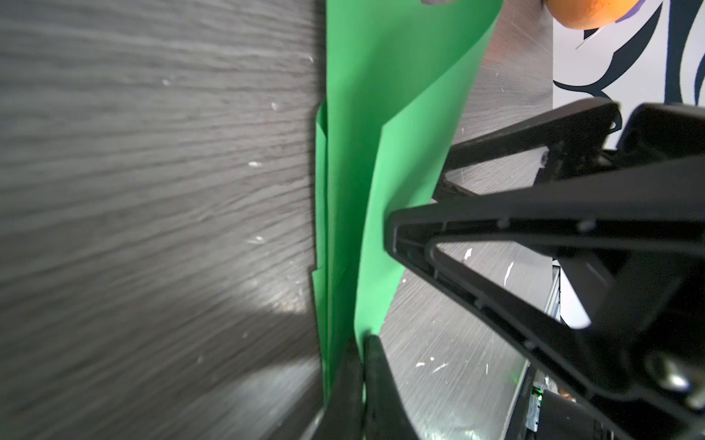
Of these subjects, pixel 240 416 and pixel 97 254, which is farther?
pixel 240 416

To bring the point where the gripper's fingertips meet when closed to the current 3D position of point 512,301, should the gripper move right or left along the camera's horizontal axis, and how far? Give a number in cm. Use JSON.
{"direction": "right", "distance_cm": 4.5}

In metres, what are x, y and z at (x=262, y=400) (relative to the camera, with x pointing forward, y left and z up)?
(0.073, 0.029, -0.052)

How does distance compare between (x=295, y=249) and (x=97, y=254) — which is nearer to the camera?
(x=97, y=254)

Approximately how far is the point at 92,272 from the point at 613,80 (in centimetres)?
61.5

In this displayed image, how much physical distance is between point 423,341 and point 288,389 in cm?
8.4

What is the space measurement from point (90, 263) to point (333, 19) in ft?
0.281

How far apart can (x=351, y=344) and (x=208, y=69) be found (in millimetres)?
86

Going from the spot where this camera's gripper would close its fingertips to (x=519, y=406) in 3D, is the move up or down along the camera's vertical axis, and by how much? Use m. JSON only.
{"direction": "down", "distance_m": 0.164}

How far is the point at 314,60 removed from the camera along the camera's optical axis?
78 mm

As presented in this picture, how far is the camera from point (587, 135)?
0.313ft

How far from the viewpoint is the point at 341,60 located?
81mm

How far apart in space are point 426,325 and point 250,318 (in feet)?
0.339

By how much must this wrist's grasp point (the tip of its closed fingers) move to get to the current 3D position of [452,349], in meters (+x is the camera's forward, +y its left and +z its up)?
(0.071, -0.063, -0.037)

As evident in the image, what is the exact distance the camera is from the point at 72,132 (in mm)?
45

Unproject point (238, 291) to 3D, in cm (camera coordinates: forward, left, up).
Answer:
(6.7, 3.3, -2.0)

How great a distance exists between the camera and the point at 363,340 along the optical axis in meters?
0.089

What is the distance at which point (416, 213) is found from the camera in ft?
0.235

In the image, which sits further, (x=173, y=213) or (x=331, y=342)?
(x=331, y=342)

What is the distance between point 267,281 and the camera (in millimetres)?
72

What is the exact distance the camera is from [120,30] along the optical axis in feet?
0.158

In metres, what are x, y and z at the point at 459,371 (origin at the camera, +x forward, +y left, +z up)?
(0.176, -0.070, -0.107)

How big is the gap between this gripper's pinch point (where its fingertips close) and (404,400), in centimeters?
5.7

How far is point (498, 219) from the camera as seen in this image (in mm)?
62

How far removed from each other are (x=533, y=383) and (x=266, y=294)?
1.266 feet
